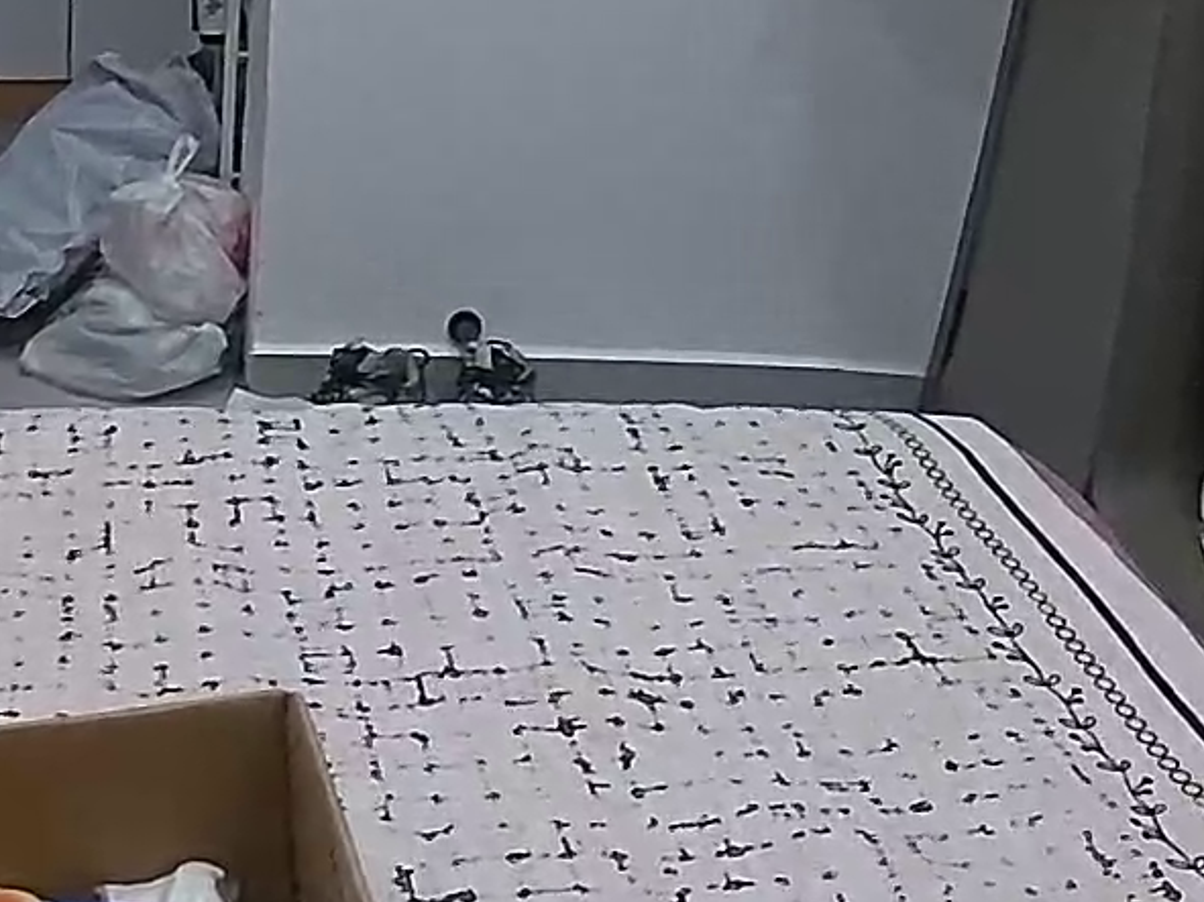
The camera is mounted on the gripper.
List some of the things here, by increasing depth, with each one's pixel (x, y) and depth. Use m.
- white plastic bag: [178, 237], 1.759 m
- white plastic bag: [106, 341], 1.801 m

